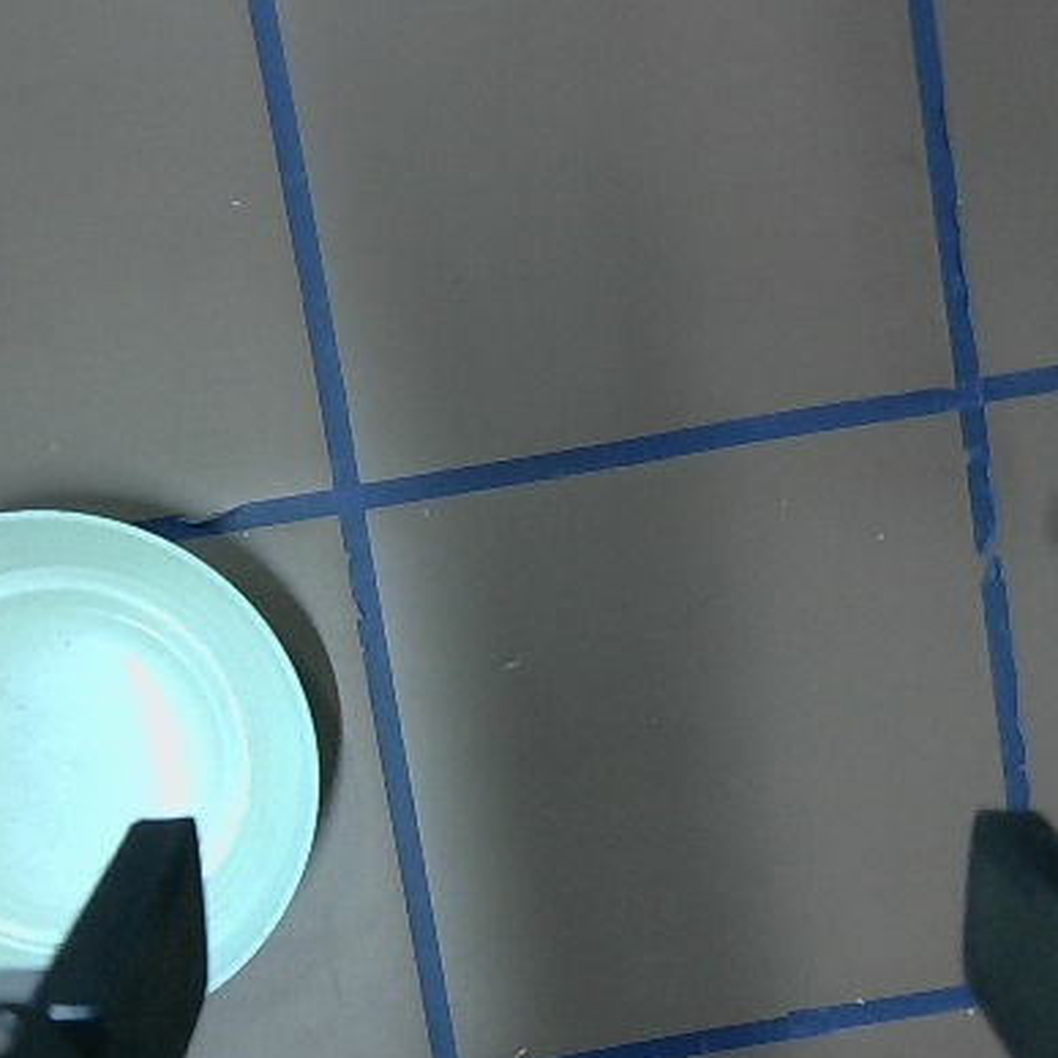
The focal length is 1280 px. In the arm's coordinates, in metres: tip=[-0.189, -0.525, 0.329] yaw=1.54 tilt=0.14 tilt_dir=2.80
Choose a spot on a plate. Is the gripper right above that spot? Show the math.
Plate: at (42, 680)
Going straight down, the gripper lands at: (505, 583)
Gap right in the picture ≈ -0.169 m
Gap up in the picture ≈ -0.031 m
Picture right, in the arm's axes = (cos(yaw), sin(yaw)) = (cos(1.54), sin(1.54)) = (0.031, 1.000)
Picture up, in the arm's axes = (-sin(yaw), cos(yaw)) = (-1.000, 0.031)
Move = gap right * picture right + gap up * picture up = -0.169 * (0.031, 1.000) + (-0.031) * (-1.000, 0.031) = (0.026, -0.170) m
Goal = tip + move = (-0.189, -0.525) + (0.026, -0.170) = (-0.163, -0.695) m
Length of the move = sqrt(0.026^2 + (-0.170)^2) = 0.172 m
Lined up (within 0.02 m)? 0.172 >= 0.02, so no
